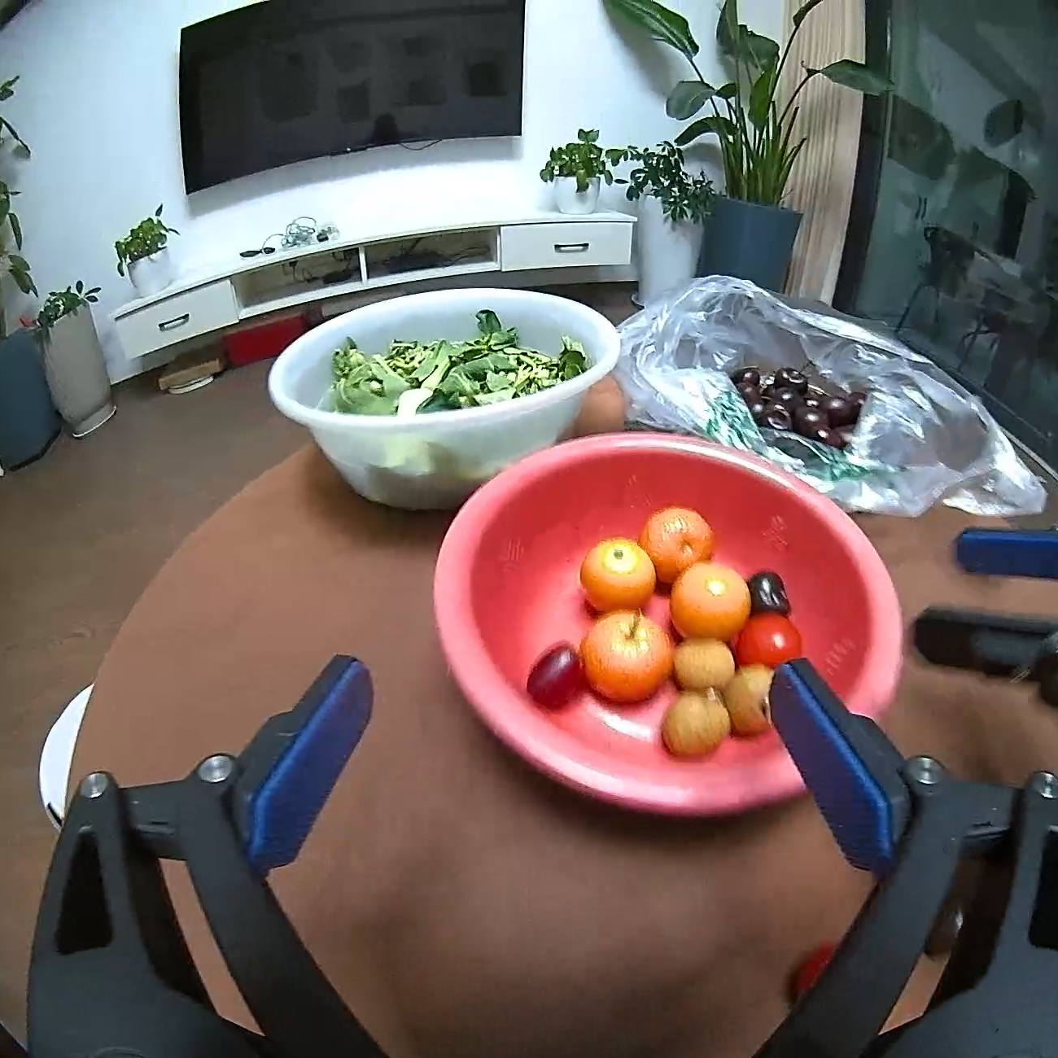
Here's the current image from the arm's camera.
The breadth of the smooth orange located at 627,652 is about 38 mm.
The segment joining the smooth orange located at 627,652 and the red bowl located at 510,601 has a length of 58 mm.
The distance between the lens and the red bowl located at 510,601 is 224 mm.
